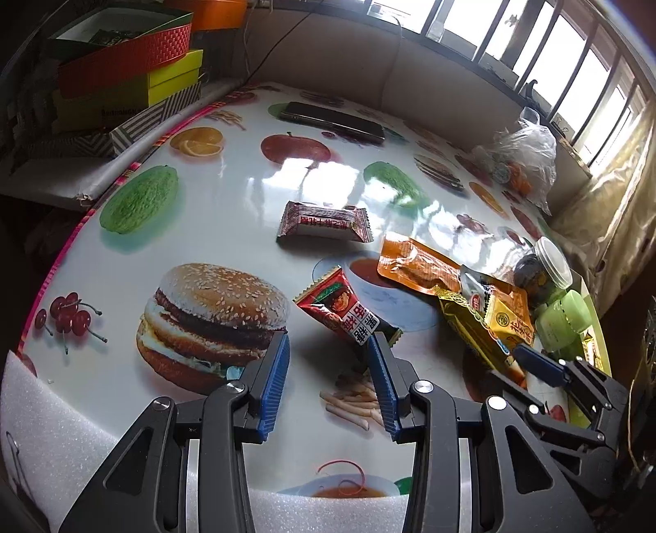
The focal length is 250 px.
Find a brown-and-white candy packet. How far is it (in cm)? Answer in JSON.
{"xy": [324, 222], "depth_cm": 18.5}
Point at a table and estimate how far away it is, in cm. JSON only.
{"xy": [230, 213], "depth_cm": 18.6}
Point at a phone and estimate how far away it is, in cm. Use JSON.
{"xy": [334, 121], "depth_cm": 32.9}
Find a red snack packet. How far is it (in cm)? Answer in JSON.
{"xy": [342, 306], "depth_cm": 14.3}
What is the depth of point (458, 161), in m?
0.42
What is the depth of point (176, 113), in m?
0.28
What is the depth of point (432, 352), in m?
0.16
